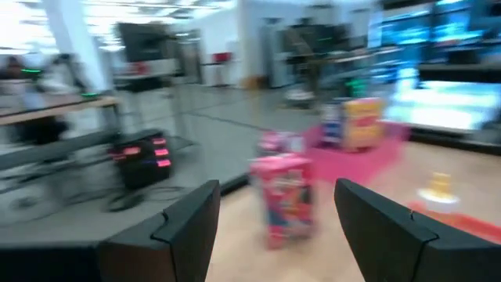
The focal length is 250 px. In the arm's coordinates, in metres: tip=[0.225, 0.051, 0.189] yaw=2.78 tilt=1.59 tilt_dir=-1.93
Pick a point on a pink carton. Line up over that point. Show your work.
Pink carton: at (286, 195)
Where the gripper would land: below the picture
Offset right in the picture: about 0.028 m
Offset up in the picture: about 0.199 m
Picture right, in the arm's axes = (cos(yaw), sin(yaw)) = (cos(2.78), sin(2.78)) = (-0.935, 0.354)
Picture up, in the arm's axes = (-sin(yaw), cos(yaw)) = (-0.354, -0.935)
Move = offset right * picture right + offset up * picture up = 0.028 * (-0.935, 0.354) + 0.199 * (-0.354, -0.935) = (-0.097, -0.176) m
New position = tip + move = (0.225, 0.051) + (-0.097, -0.176) = (0.128, -0.125) m
Distance to move = sqrt((-0.097)^2 + (-0.176)^2) = 0.201 m
Lined up before the move (within 0.02 m)? 0.201 >= 0.02, so no
